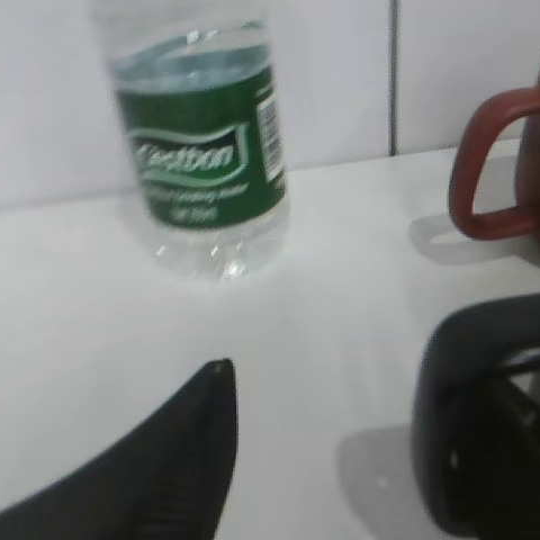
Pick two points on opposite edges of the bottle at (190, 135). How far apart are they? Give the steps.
Physical span ≈ 5.1 cm
Edge pixels: (128, 143), (278, 124)
Span in pixels = √((278 - 128)² + (143 - 124)²) = 151 px
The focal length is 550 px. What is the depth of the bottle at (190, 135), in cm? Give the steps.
Depth = focal length × physical span / span in pixels = 550 × 5.1 / 151 = 18.6 cm
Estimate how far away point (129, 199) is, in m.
0.280
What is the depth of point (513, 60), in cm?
28.6
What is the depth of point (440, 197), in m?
0.257
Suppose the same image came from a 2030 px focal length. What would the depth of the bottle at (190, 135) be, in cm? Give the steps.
Depth = focal length × physical span / span in pixels = 2030 × 5.1 / 151 = 68.6 cm
